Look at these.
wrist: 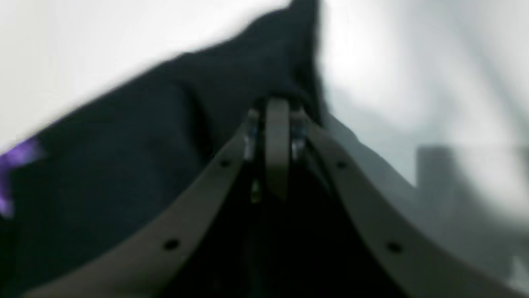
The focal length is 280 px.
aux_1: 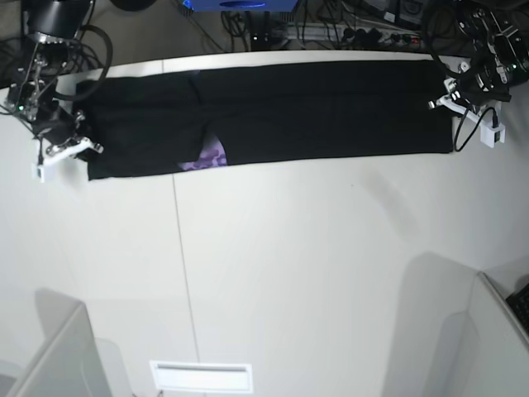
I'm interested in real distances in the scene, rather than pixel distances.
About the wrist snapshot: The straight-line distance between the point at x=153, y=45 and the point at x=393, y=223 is 157 mm.
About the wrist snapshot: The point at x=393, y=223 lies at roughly 62 mm from the camera.
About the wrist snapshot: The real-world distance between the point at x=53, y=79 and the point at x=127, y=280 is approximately 194 mm.
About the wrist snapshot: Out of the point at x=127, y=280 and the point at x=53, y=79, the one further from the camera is the point at x=53, y=79.
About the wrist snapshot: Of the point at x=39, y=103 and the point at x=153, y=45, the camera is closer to the point at x=153, y=45.
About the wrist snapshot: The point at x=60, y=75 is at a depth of 190 mm.
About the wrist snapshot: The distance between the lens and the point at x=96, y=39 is 178 mm.
